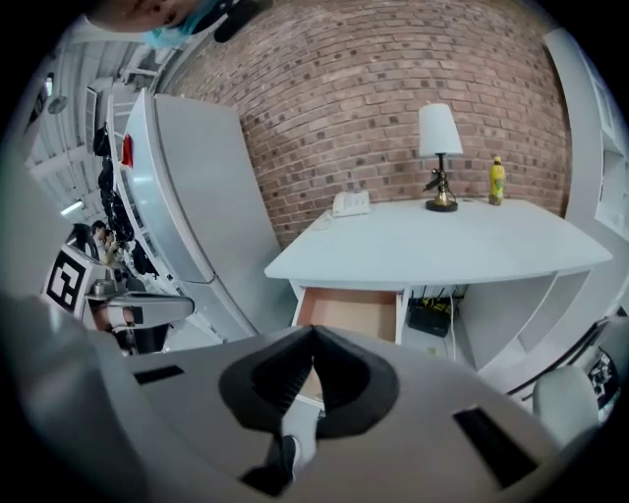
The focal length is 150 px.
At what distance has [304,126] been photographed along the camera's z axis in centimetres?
64.6

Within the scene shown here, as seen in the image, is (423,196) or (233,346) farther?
(423,196)

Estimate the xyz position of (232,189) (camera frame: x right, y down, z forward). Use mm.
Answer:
(-422, -312, 653)

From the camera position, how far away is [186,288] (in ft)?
2.186

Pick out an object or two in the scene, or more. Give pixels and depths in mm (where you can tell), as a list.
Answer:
- drawer (351, 312): 467 mm
- bottle (496, 181)
- lamp (440, 157): 386 mm
- phone (351, 203): 657 mm

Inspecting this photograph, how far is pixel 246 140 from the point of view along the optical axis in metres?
0.764

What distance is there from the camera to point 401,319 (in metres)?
0.321

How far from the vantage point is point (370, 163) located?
0.658 meters

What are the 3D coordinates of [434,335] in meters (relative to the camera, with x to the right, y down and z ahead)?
(0.731, 0.523, 0.696)

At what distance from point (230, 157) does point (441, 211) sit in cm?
99.0

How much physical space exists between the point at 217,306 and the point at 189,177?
1.897ft

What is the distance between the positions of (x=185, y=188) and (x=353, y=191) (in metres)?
0.776

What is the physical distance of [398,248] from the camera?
1.091 feet

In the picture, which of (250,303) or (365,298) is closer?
(365,298)

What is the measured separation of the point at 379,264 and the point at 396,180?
598 millimetres

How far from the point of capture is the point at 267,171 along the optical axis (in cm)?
83.4

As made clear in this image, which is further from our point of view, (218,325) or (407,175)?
(218,325)

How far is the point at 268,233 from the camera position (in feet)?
3.005
